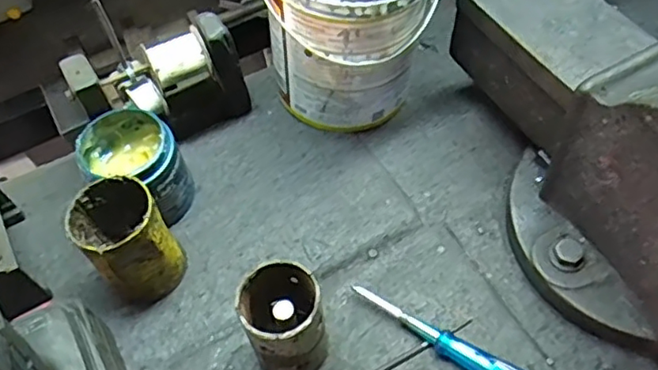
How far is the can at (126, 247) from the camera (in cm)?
56.3
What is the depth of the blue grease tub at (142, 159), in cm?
61.9
